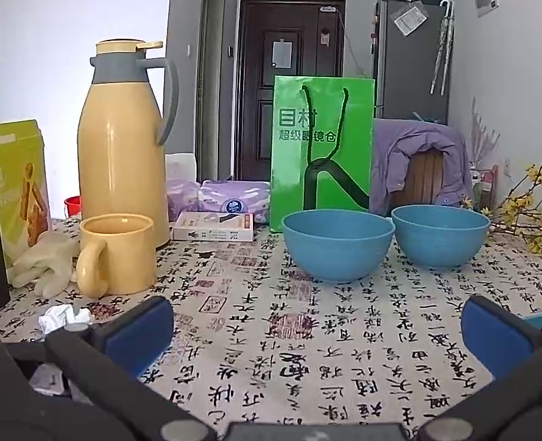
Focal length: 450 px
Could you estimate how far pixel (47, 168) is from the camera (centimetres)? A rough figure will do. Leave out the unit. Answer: 300
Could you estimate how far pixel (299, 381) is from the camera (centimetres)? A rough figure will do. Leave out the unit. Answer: 36
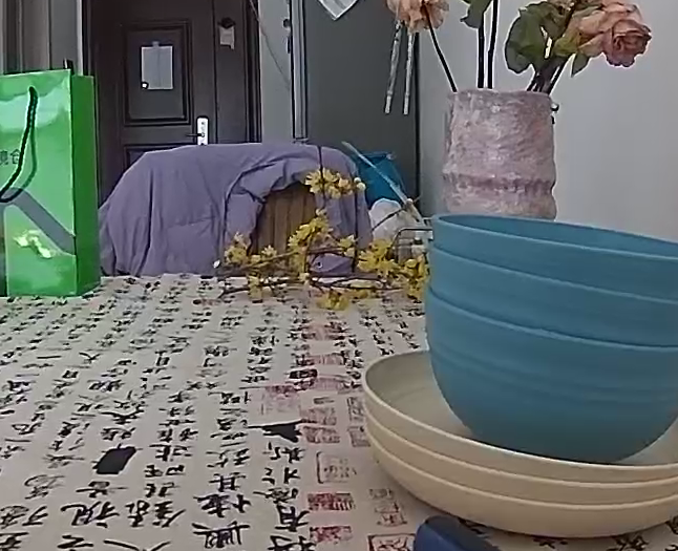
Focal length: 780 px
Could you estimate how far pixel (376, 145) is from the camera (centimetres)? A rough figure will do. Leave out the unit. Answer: 342
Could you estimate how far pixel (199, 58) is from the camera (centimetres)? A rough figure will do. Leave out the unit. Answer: 500
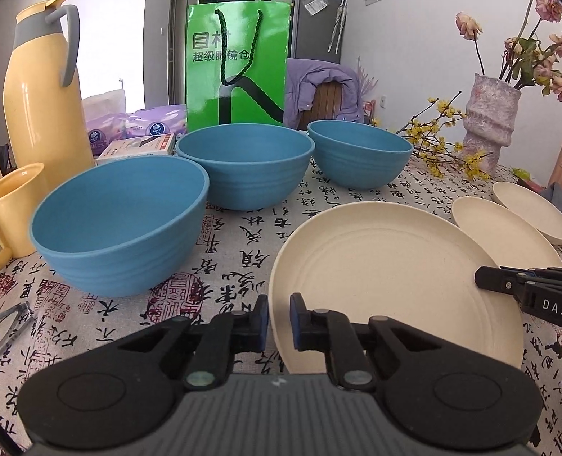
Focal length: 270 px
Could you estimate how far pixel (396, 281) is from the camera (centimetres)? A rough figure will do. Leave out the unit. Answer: 19
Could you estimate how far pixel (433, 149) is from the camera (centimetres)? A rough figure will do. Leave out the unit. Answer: 53
